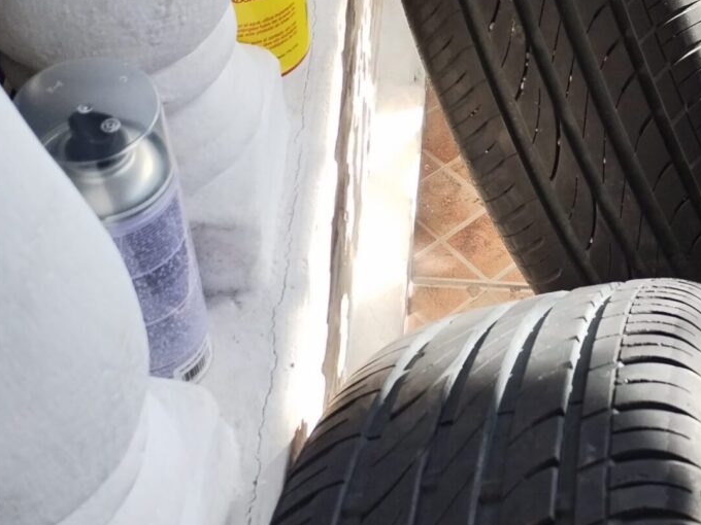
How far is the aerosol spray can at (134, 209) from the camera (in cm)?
60.7
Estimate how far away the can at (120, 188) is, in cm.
60.7
